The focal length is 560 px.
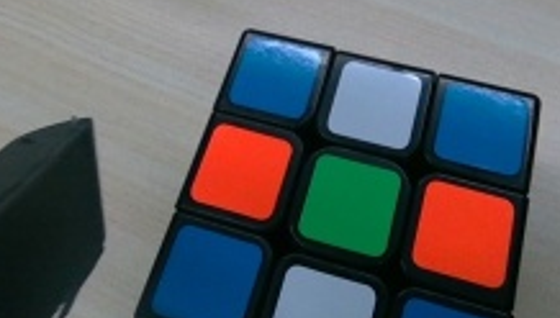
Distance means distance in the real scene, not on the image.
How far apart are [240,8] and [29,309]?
0.122 meters

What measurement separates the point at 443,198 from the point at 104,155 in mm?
103

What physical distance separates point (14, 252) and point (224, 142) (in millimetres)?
40

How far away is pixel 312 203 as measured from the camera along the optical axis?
93 mm

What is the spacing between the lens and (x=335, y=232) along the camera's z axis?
0.091 m

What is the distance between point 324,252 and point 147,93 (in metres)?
0.095

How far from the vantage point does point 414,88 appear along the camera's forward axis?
9.7 cm

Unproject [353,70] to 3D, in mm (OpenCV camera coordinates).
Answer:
(13, -16, 100)

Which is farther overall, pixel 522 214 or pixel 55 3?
pixel 55 3

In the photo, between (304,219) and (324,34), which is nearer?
(304,219)

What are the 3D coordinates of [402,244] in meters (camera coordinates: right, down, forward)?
(0.019, 0.014, 0.090)

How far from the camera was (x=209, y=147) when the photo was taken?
0.098m

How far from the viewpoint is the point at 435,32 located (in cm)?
16.5

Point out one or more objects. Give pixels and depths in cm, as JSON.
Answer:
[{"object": "puzzle cube", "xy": [350, 211], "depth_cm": 9.2}]

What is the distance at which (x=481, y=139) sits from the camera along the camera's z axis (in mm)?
93

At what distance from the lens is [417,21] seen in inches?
6.55

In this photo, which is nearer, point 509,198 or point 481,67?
point 509,198

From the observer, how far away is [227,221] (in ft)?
0.307
